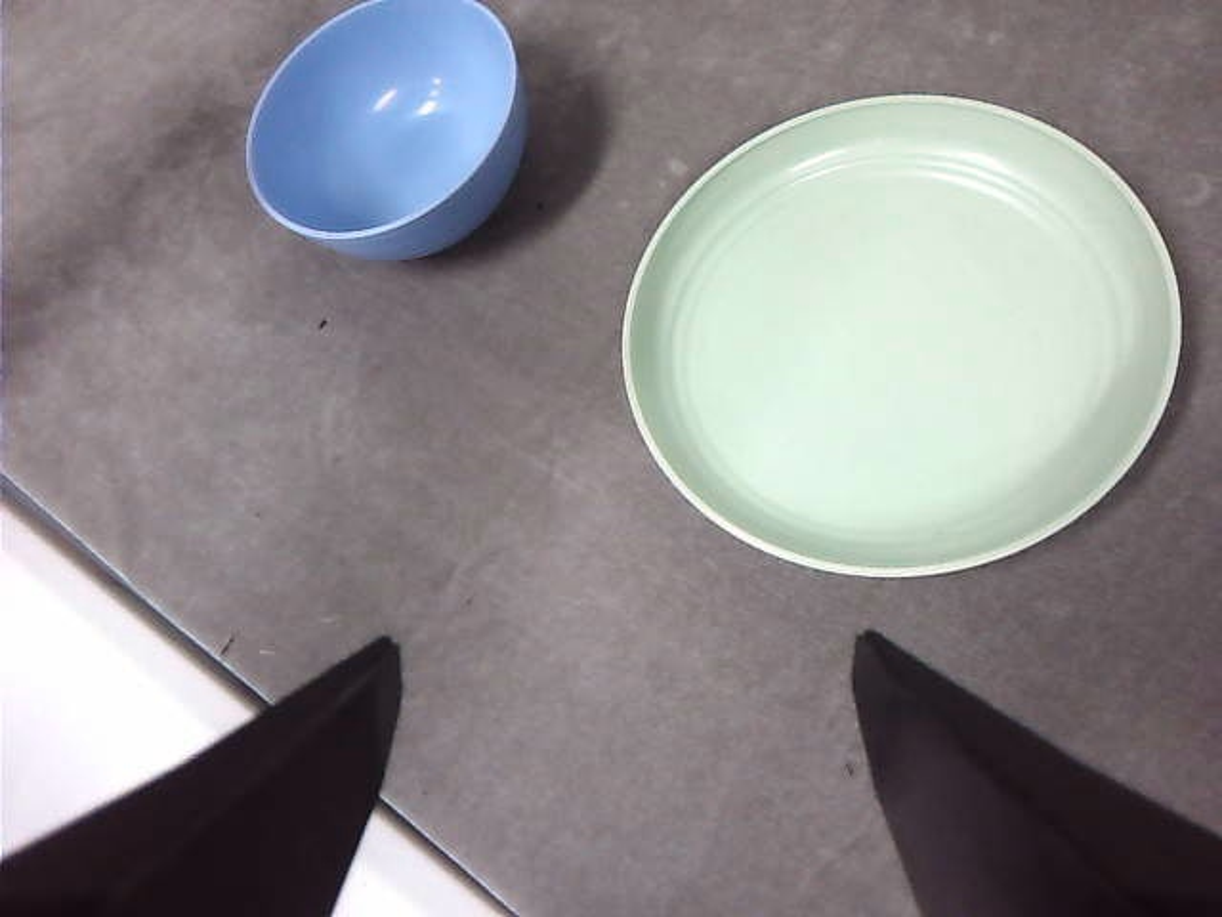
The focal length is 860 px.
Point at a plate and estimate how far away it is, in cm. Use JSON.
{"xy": [902, 323], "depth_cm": 35.0}
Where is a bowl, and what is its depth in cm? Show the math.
Position in the image: (388, 128)
Edges: (249, 129), (526, 129)
Size in the image = 526 − 249 = 277 px
True size ≈ 13.1 cm
Distance from the camera = focal length × true size / size in the image = 860 × 13.1 / 277 = 40.7 cm
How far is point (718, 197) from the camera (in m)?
0.37
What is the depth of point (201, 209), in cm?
47.8
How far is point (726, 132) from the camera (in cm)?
40.4
